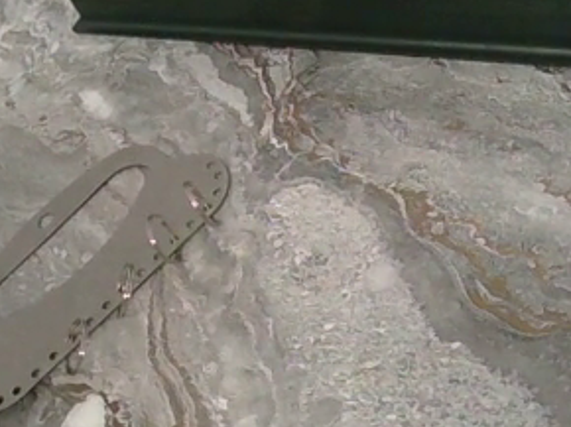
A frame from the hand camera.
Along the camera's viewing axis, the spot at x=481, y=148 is 0.309m out.
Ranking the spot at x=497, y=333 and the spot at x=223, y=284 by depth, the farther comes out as the spot at x=223, y=284.
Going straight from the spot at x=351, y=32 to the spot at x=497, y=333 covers 0.162m.
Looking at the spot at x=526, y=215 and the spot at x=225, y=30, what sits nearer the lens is the spot at x=526, y=215.
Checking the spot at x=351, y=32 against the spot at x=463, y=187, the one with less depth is the spot at x=463, y=187.
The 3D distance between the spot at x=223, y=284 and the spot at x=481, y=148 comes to 0.117m.
